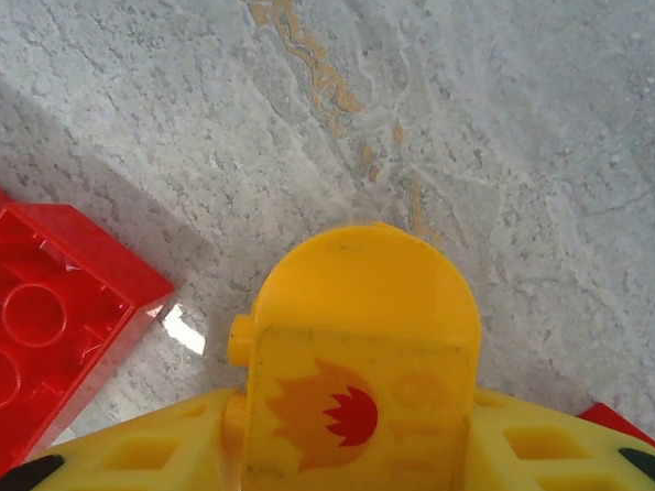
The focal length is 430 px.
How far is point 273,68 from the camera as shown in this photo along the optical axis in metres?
0.10

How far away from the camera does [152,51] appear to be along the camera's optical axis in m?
0.10

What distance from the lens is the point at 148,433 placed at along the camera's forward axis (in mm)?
72

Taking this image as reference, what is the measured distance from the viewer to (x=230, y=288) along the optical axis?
4.10 inches

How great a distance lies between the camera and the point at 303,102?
10.0 centimetres

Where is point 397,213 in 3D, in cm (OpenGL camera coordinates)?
(1.7, 0.8, -10.2)

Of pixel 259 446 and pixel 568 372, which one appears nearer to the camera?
pixel 259 446

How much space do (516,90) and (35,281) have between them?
0.11 metres

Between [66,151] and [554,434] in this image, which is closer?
[554,434]

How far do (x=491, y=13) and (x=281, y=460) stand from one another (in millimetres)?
104

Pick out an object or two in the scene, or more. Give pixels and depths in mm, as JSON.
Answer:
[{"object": "rounded yellow lego", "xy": [360, 342], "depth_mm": 72}, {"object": "red lego", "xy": [35, 330], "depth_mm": 84}]

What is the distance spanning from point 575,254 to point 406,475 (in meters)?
0.07

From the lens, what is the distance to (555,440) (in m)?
0.07

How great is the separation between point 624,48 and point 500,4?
0.03m

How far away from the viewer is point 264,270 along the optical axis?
10.4 cm

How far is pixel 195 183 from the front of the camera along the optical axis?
10.3cm

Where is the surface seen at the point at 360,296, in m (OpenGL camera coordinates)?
(0.006, -0.009, -0.072)
